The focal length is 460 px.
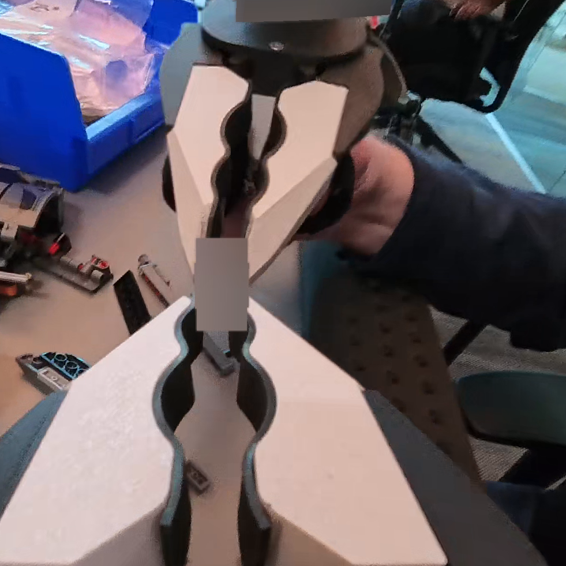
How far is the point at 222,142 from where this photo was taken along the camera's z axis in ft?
0.579

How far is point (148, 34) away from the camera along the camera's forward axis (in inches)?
18.67

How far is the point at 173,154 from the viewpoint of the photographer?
0.575 ft

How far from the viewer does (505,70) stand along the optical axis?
2093 millimetres

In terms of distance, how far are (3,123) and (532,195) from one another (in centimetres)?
39.0

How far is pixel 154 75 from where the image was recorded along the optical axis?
0.462m

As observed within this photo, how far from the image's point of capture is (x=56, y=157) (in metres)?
0.343

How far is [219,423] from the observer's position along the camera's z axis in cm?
24.8

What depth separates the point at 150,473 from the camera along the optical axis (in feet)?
0.230

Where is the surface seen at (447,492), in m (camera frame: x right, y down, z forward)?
(0.025, 0.033, 0.074)

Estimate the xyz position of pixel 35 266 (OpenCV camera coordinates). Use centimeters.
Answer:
(-16.6, -1.0, 29.1)

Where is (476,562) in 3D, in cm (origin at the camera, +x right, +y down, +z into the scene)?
(2.6, 3.8, 6.3)

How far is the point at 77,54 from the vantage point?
400mm
